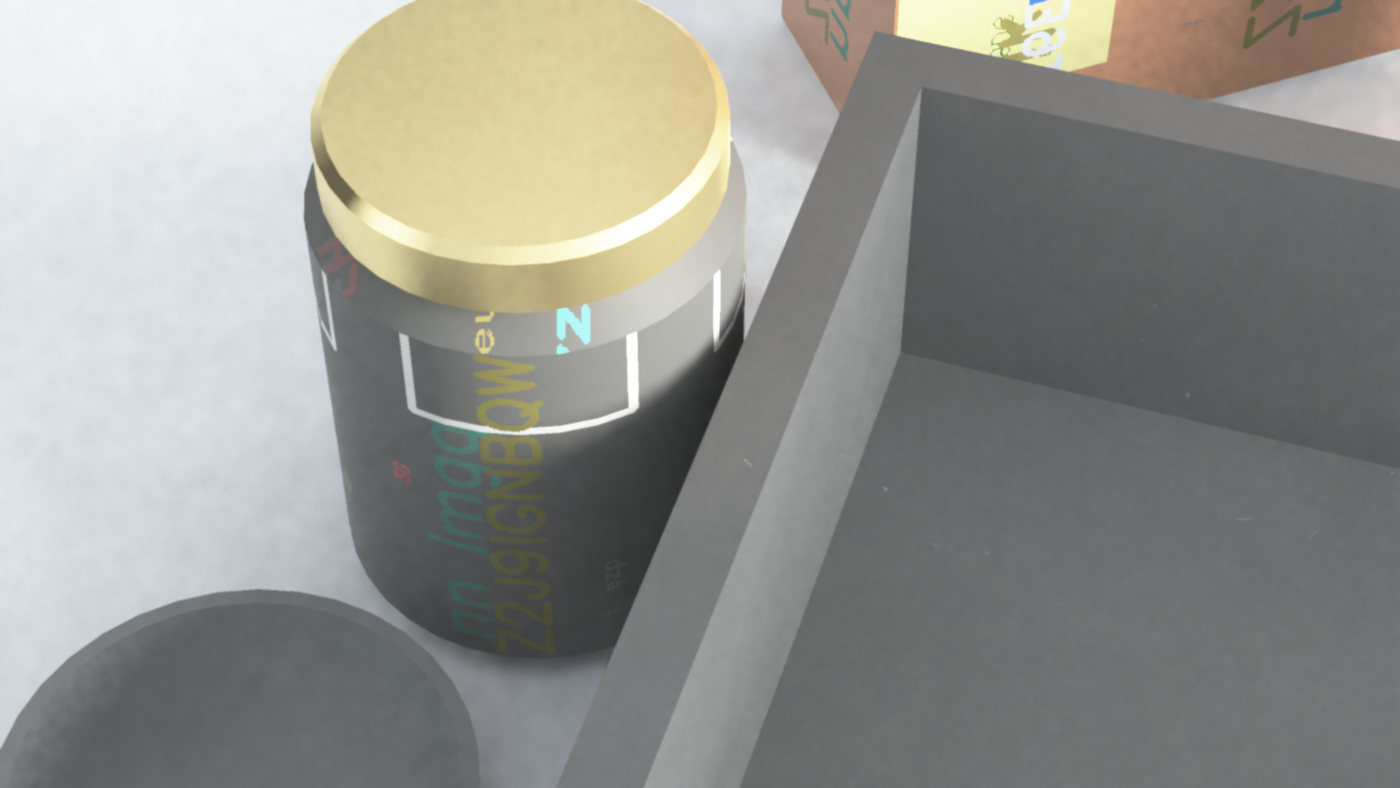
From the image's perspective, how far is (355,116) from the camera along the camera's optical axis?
0.45 meters

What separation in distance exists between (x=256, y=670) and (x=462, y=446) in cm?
6.4

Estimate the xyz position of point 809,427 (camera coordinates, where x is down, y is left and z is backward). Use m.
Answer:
(0.006, -0.019, -0.475)

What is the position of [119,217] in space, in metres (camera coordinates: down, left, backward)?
(-0.038, 0.123, -0.591)

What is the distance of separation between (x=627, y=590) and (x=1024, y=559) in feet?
0.26

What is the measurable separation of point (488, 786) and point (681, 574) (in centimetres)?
8.3

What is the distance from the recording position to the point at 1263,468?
54.1 centimetres

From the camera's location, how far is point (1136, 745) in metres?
0.50

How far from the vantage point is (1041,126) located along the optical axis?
0.51 metres

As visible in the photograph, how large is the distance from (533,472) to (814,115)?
0.561ft

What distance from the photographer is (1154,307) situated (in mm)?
530

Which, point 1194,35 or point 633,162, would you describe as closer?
point 633,162

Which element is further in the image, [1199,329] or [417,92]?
[1199,329]

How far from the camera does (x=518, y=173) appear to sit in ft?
1.46

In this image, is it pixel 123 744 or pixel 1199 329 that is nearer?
pixel 123 744

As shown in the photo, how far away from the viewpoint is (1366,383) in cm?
52.7

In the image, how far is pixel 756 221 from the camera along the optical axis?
59.0cm
